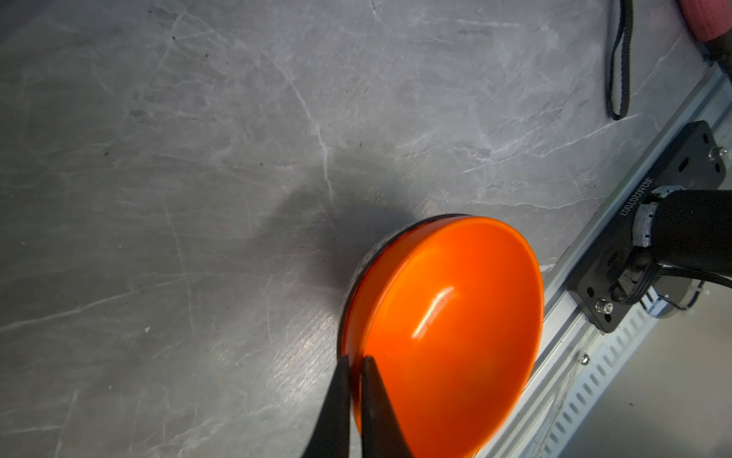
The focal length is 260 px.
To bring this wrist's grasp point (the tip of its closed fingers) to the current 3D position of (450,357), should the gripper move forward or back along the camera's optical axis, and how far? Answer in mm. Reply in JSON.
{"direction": "forward", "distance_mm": 48}

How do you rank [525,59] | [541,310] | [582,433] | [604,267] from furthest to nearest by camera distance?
[582,433] > [604,267] > [525,59] > [541,310]

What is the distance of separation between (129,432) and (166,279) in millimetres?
89

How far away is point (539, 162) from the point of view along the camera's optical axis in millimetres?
207

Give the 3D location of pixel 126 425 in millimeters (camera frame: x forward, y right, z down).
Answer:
(152, -136, 112)

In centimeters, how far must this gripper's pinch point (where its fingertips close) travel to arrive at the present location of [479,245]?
8.1

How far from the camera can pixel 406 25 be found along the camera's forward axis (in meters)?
0.168

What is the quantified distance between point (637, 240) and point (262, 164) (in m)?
0.318

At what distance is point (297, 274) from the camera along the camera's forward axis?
0.167m

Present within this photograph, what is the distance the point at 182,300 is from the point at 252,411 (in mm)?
83

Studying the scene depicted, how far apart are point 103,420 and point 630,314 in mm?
430

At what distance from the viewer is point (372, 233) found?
0.582 feet

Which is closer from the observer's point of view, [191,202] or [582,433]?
[191,202]

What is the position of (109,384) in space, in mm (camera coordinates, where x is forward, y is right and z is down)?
(147, -142, 86)

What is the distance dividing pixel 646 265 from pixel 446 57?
0.239 m

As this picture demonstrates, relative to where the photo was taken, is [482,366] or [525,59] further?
[525,59]

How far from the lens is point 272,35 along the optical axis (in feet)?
0.490

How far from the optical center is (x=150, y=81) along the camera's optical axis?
13.7cm

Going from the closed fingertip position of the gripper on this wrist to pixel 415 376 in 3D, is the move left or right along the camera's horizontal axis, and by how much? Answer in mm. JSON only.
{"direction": "right", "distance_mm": 32}

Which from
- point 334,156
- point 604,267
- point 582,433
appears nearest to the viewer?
point 334,156

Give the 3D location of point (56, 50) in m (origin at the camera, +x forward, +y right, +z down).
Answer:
(0.126, -0.148, -0.080)

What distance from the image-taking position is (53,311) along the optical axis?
0.449 feet

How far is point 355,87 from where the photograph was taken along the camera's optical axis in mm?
164

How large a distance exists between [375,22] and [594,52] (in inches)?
7.43

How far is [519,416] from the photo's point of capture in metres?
0.231

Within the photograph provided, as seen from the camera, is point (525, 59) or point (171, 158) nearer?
point (171, 158)

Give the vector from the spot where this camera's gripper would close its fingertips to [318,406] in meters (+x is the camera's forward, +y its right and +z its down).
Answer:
(0.087, -0.026, 0.069)
